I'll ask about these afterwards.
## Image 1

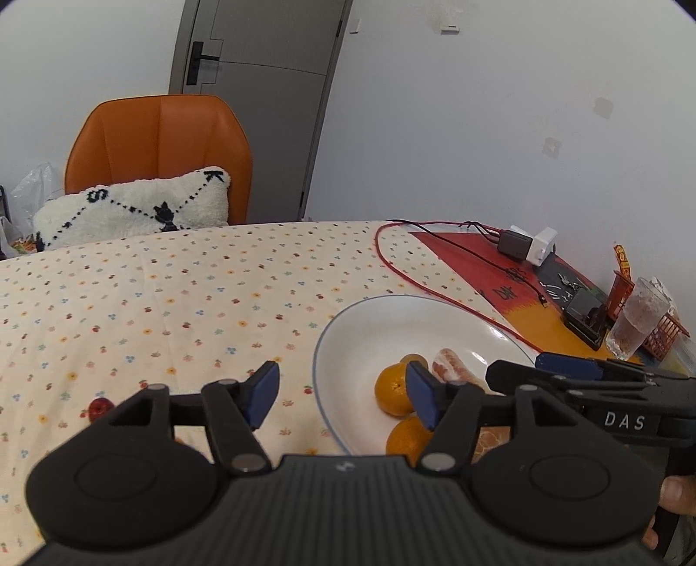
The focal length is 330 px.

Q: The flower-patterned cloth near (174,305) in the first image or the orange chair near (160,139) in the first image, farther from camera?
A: The orange chair.
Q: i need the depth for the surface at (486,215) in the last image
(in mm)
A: 941 mm.
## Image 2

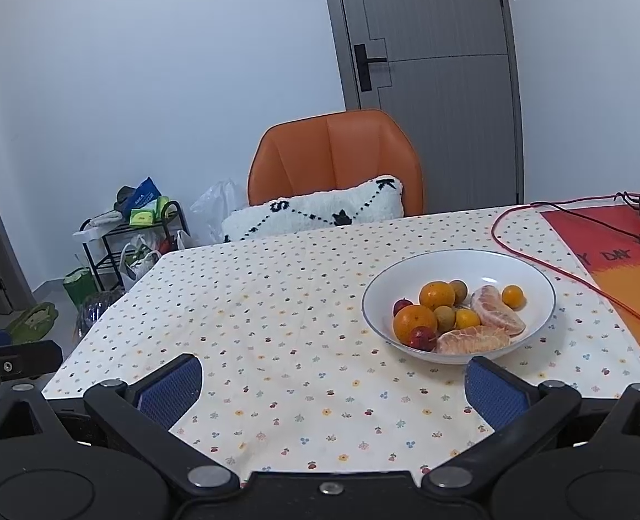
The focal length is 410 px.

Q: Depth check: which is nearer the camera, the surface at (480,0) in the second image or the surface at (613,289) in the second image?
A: The surface at (613,289) in the second image.
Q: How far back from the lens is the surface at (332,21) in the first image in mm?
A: 1352 mm.
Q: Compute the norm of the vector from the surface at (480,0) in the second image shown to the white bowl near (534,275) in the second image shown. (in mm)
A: 1860 mm.
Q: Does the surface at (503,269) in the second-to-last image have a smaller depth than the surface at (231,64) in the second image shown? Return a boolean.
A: True
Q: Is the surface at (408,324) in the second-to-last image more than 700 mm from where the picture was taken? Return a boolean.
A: False
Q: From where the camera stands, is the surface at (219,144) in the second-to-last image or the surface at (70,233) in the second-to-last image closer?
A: The surface at (70,233) in the second-to-last image.
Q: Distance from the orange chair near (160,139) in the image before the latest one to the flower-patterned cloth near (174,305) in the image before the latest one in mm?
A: 626 mm.
